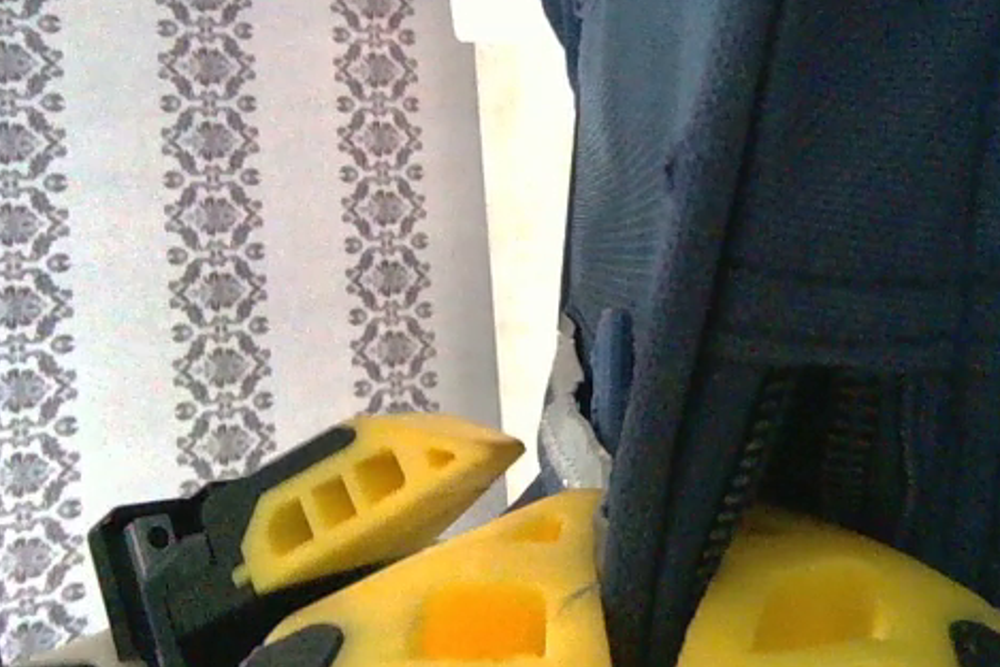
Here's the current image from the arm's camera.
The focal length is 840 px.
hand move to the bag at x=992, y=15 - Right: 3.3 cm / up: 5.6 cm / forward: 0.6 cm.
